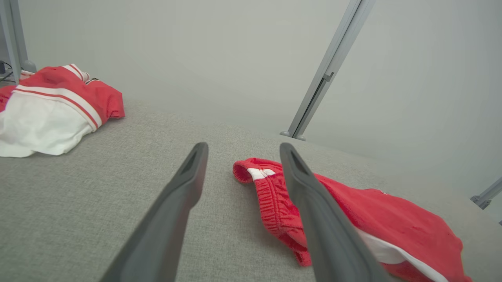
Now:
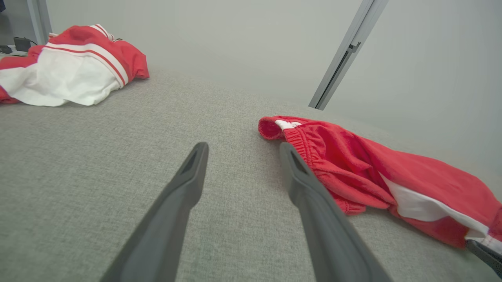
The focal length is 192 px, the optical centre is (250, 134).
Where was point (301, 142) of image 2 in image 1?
[270, 196]
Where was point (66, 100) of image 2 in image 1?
[33, 151]
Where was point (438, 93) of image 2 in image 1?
[407, 117]
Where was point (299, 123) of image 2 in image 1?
[270, 172]
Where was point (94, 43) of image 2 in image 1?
[66, 88]
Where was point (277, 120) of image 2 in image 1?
[249, 168]
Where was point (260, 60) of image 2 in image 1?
[241, 88]
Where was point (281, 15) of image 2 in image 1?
[260, 47]
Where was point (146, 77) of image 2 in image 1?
[122, 117]
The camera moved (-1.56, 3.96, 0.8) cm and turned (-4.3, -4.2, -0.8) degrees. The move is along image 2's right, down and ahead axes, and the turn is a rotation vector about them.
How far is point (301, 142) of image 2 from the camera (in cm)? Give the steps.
In image 1: (270, 196)
Lens distortion: small
Corrected for the turn = (270, 196) rotated by (4.3, 4.2, 0.8) degrees = (283, 181)
Parallax in y = 181 - 142 = 39 px
Pixels from centre = 181 - 134 = 47 px
Depth = (focal length · move down - pixels from centre · move ahead) / parallax = (192 · 3.96 - 47 · 0.8) / 39 = (760.32 - 37.6) / 39 = 722.72 / 39 = 18.5 cm
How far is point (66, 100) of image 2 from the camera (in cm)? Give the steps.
In image 1: (33, 151)
Lens distortion: too large to triangulate
Depth ≈ 22.1 cm
